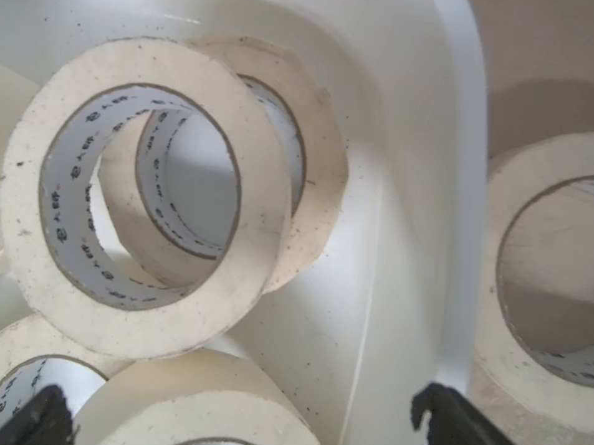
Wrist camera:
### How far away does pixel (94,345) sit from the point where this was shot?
about 15.6 cm

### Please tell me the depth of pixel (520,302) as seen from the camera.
about 22.8 cm

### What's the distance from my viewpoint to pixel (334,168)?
about 18.9 cm

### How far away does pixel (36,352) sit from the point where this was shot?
about 19.5 cm

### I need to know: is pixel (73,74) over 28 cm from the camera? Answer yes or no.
no

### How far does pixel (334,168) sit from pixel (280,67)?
about 5.0 cm

